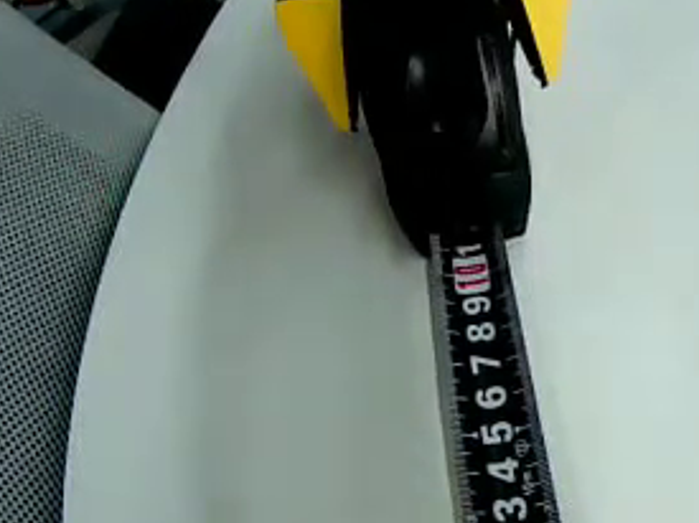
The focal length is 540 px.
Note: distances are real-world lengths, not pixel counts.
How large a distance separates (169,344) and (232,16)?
297mm

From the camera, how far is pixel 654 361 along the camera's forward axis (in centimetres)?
13.0

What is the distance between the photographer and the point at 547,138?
19.5 cm

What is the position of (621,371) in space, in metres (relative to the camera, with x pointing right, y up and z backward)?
(0.075, -0.030, -0.132)

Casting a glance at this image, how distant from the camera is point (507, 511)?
0.351 ft

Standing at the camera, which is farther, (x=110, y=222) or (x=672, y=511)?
(x=110, y=222)

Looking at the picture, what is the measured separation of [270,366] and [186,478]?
49 millimetres

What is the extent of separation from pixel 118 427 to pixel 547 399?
0.537 ft

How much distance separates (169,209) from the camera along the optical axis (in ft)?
0.858

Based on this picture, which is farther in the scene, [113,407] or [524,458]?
[113,407]

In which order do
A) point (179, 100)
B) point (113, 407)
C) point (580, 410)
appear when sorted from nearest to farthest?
point (580, 410) → point (113, 407) → point (179, 100)

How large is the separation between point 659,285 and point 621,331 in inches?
0.81

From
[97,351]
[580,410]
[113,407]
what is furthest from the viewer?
[97,351]

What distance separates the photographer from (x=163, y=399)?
0.193m

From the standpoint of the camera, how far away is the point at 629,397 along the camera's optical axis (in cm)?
12.8

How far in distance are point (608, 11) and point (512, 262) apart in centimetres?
17.2

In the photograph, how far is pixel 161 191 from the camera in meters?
0.275

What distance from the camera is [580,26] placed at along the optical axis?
0.779 feet

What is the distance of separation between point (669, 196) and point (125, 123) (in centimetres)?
31.4

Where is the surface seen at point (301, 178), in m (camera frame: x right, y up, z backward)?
(-0.022, 0.035, -0.232)

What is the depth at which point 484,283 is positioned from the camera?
0.479 ft

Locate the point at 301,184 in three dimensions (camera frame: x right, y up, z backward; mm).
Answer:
(-22, 33, -230)

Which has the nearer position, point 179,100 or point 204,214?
point 204,214
